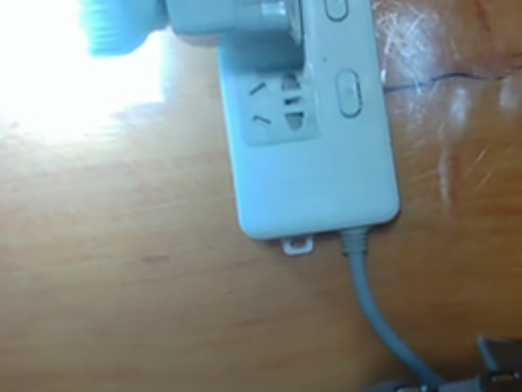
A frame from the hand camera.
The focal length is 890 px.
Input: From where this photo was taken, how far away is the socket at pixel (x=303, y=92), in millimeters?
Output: 391 mm
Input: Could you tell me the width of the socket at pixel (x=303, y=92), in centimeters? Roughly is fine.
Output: 3 cm
